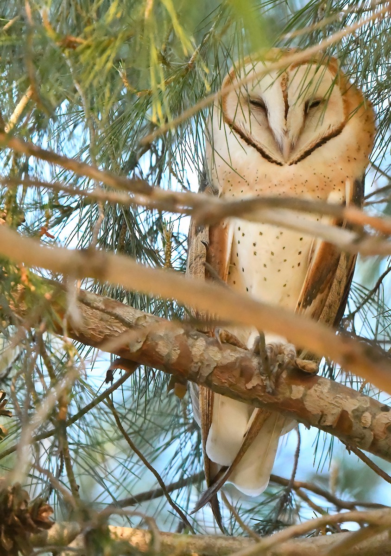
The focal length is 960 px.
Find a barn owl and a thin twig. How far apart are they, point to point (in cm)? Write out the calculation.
Barn owl: at (263, 256), depth ≈ 79.8 cm
Thin twig: at (149, 466), depth ≈ 67.7 cm
Difference across the image ≈ 17.4 cm
Depth difference = 79.8 − 67.7 = 12.1 cm
Total distance = √(difference across the image² + depth difference²) = √(17.4² + 12.1²) = 21.2 cm
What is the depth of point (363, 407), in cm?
66.2
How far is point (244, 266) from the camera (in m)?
0.808
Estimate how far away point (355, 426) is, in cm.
66.2
